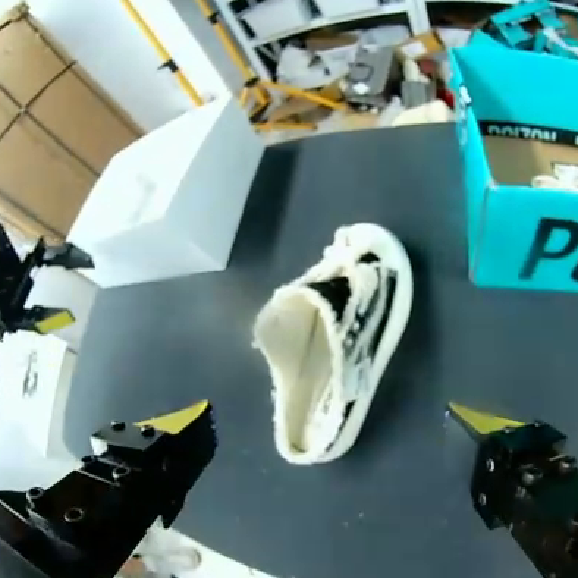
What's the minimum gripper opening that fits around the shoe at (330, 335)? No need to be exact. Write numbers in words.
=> Five inches
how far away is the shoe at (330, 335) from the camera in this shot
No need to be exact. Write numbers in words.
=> Nine inches
